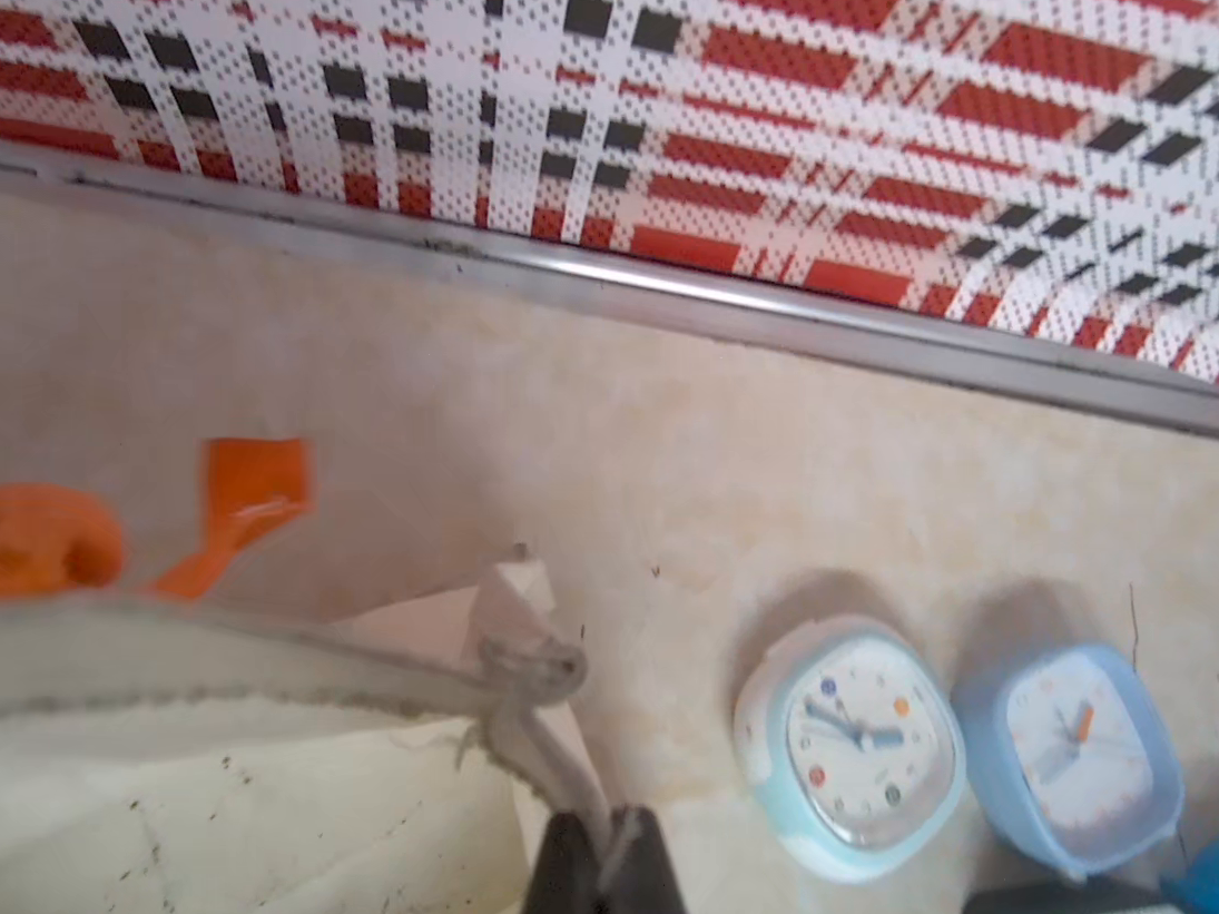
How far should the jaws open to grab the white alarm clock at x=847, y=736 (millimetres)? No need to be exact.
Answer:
100 mm
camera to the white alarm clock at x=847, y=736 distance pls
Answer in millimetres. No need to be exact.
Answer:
348 mm
